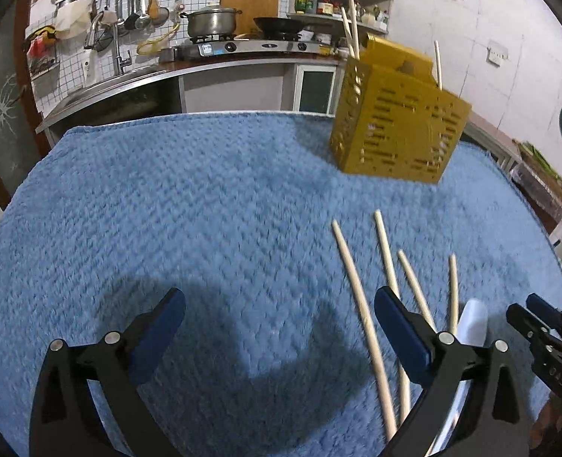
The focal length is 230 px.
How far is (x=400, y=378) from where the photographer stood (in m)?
0.112

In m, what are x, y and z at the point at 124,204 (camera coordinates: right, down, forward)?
(-0.156, -0.024, 0.192)

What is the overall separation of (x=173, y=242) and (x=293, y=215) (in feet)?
0.339

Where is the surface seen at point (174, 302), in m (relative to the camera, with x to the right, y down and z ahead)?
(-0.049, 0.034, 0.095)

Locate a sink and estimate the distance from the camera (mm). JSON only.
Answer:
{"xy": [106, 86], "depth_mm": 624}

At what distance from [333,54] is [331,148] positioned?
1.478 meters

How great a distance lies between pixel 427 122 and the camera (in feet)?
0.657

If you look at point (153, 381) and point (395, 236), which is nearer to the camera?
point (153, 381)

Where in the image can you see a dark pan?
(281, 24)

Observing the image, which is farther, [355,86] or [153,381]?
[355,86]

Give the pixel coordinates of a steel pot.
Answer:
[211,20]

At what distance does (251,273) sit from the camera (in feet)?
0.527

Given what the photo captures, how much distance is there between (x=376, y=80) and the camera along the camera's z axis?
171 millimetres

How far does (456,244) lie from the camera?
196 mm

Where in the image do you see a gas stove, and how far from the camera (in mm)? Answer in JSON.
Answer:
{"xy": [240, 48], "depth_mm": 792}

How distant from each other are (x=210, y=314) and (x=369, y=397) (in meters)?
0.115

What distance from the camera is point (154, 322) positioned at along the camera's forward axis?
0.075 m

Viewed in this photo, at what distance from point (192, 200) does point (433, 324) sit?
0.762ft

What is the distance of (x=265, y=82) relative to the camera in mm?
999

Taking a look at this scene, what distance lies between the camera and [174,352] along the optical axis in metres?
0.117

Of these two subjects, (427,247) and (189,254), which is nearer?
(189,254)
